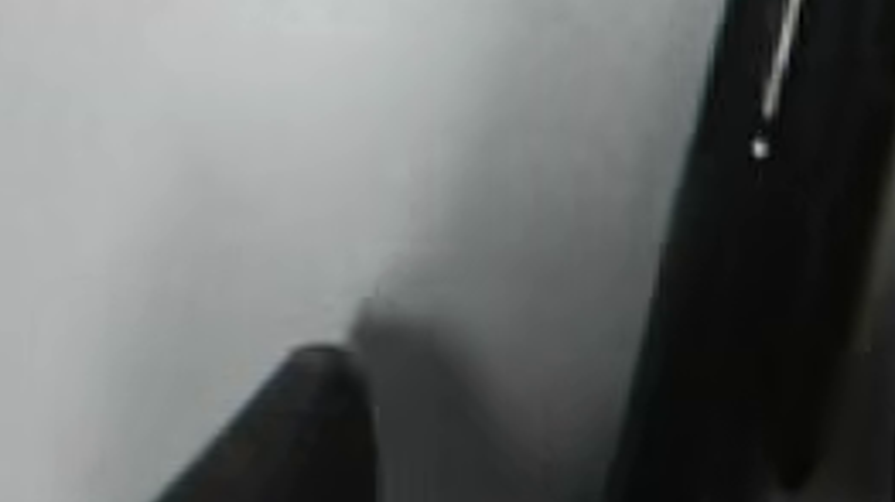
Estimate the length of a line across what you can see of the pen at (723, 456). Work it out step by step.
Actual size ≈ 1.3 cm
Endpoints: (619, 431), (805, 477)
Apparent size = √((805 − 619)² + (477 − 431)²) = 192 px
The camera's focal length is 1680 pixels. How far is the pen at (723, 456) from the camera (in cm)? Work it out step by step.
Distance from the camera = focal length × actual size ÷ apparent size = 1680 × 1.3 ÷ 192 = 11.4 cm
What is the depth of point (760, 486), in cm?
11.6
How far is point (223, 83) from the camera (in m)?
0.114
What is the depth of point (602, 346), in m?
0.120
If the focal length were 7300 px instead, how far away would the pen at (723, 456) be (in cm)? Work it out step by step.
Distance from the camera = focal length × actual size ÷ apparent size = 7300 × 1.3 ÷ 192 = 49.4 cm
